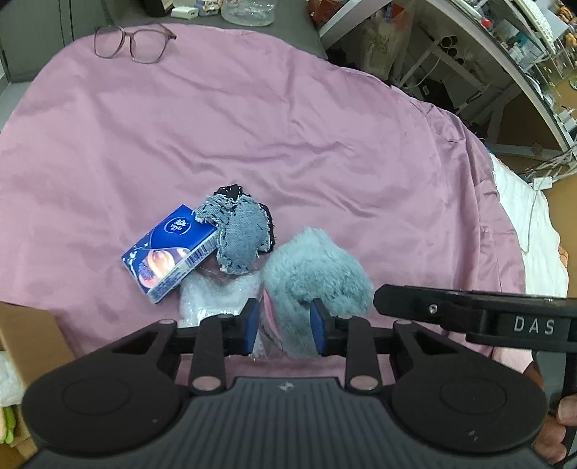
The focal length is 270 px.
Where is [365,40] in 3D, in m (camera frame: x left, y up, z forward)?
(-0.230, 0.579, 0.595)

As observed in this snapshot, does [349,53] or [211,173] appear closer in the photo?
[211,173]

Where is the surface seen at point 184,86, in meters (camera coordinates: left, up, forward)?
(0.121, 0.185, 0.267)

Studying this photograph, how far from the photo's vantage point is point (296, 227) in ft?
0.836

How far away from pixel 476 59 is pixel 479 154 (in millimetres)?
605

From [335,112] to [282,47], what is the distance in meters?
0.144

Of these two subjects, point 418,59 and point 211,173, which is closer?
point 211,173

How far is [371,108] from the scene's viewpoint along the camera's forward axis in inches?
13.91

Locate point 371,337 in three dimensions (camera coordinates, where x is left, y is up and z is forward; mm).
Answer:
(-30, -33, 85)

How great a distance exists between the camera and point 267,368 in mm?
202

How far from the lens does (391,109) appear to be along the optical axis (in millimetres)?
367

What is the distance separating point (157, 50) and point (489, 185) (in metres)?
0.617

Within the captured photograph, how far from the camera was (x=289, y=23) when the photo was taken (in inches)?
18.29

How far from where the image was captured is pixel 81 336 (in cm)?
16.3

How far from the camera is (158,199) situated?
0.223 m

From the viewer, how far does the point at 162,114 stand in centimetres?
24.7

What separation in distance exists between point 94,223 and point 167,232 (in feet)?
0.266

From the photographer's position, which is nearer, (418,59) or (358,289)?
(358,289)

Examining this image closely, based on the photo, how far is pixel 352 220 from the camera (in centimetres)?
27.7

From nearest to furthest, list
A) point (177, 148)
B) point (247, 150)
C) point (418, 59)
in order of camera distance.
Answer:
point (177, 148) < point (247, 150) < point (418, 59)

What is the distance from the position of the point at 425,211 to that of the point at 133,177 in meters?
0.344

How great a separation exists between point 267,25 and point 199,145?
0.407m

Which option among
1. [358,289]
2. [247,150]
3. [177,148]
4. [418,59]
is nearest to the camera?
[358,289]
